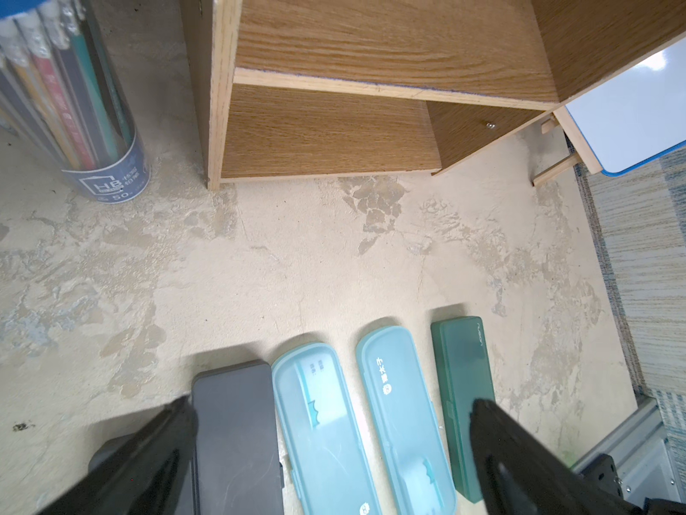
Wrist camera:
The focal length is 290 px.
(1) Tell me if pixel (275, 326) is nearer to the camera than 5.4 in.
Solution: nope
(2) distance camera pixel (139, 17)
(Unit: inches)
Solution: 11.2 in
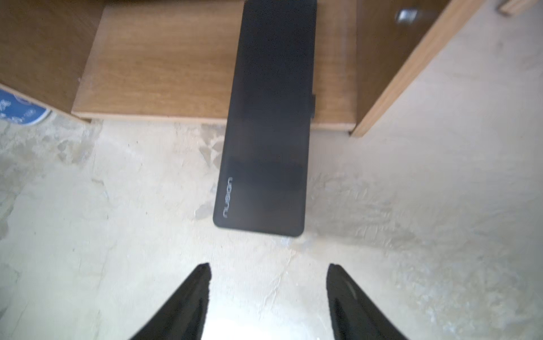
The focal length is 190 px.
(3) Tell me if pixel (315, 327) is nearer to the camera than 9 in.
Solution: yep
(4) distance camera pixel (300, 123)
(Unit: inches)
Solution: 6.2 in
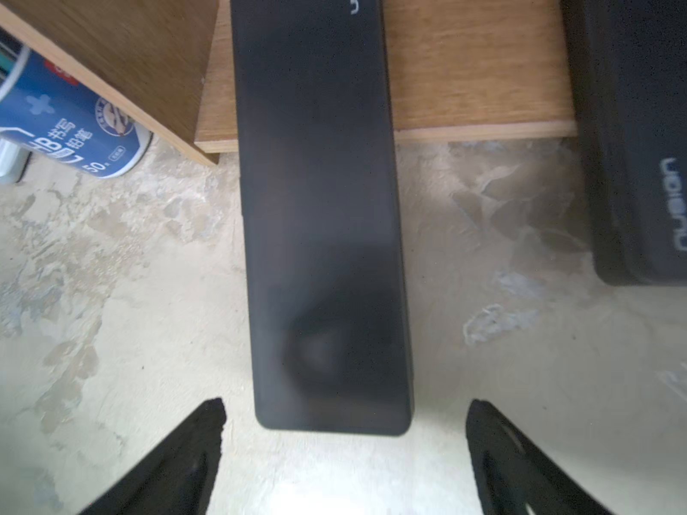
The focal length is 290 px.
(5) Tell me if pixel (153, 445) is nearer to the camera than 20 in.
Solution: yep
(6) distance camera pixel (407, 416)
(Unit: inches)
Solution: 4.4 in
